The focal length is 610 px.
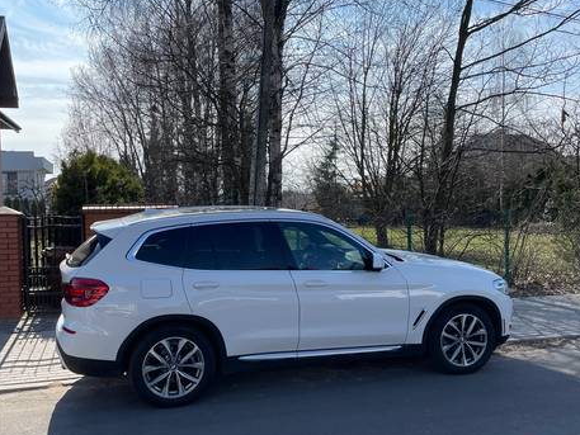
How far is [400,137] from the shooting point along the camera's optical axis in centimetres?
1493

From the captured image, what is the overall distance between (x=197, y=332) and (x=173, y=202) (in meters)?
12.1

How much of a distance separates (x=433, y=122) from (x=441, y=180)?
1.96m

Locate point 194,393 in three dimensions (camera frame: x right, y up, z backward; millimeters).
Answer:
(-821, -1522, -5243)

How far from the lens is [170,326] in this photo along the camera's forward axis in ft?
17.0

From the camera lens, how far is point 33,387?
5.83m

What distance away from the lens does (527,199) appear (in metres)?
14.8

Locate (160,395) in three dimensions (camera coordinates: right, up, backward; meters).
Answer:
(-1.10, -1.51, -5.14)

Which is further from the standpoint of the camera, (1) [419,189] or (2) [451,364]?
(1) [419,189]

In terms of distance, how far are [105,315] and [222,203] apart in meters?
9.60

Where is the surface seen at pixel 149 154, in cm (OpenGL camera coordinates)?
(-469, 211, -2037)

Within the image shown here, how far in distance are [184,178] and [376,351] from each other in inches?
418

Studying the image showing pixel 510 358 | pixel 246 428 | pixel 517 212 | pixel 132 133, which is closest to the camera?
pixel 246 428

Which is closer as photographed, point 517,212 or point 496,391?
point 496,391

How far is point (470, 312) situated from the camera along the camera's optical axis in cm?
614

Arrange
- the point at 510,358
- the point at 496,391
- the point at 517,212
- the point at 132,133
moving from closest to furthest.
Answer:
the point at 496,391 < the point at 510,358 < the point at 517,212 < the point at 132,133

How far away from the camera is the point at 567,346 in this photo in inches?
292

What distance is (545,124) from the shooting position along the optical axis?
47.1ft

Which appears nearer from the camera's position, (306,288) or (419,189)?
(306,288)

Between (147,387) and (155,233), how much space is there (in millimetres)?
1303

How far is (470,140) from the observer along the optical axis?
13631 millimetres

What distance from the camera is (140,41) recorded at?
14193mm

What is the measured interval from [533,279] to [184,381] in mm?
8828
